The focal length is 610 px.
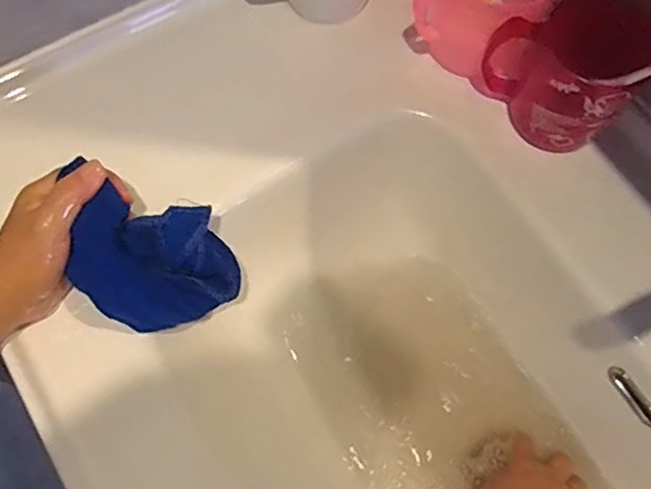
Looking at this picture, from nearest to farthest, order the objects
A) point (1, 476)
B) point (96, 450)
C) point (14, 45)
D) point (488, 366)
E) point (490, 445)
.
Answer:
1. point (96, 450)
2. point (14, 45)
3. point (490, 445)
4. point (488, 366)
5. point (1, 476)

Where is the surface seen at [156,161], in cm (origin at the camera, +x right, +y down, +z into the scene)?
(-14.8, -7.3, 53.3)

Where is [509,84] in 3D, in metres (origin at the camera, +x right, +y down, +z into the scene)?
(0.152, -0.132, 0.505)

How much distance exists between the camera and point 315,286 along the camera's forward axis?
1.889 feet

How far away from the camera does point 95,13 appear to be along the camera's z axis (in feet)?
1.667

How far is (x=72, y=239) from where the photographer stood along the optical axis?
398 mm

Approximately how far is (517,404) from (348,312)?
0.183 m

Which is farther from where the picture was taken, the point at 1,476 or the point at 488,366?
the point at 1,476

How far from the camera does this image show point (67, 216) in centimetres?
39.4

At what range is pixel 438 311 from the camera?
0.616m

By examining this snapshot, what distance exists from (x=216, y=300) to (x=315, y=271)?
0.143m

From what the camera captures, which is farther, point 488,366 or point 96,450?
point 488,366

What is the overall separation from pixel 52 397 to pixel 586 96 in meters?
0.424

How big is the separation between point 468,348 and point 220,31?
0.382 meters

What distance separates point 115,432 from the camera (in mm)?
422

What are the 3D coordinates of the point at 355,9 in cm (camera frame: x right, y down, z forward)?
(2.6, -20.8, 53.9)

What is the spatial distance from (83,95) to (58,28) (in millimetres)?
56

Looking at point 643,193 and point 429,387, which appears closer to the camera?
point 643,193

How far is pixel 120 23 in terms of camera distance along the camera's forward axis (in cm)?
52.3

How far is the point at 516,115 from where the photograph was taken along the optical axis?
506 mm

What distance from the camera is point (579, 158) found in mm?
514

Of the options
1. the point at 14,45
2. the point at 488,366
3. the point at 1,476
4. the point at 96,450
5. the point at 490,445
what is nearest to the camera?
the point at 96,450

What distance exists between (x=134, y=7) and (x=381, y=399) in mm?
411
